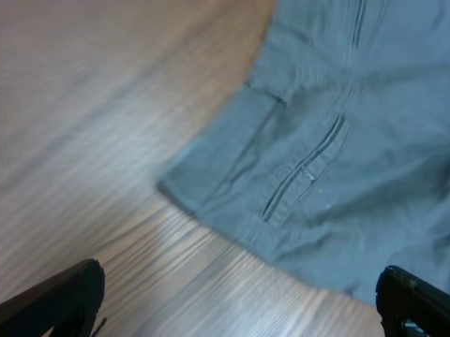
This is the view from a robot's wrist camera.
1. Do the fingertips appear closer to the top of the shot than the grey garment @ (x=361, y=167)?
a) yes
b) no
b
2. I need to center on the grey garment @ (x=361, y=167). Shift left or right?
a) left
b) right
b
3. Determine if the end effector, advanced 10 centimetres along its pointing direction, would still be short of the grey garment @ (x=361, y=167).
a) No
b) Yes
b
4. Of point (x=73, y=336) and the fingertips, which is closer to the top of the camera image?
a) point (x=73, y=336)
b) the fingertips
b
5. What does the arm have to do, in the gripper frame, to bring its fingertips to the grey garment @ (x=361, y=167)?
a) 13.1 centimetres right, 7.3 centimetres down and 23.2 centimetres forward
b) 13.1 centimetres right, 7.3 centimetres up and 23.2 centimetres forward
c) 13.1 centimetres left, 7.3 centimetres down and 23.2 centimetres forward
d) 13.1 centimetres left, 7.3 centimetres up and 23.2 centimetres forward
a
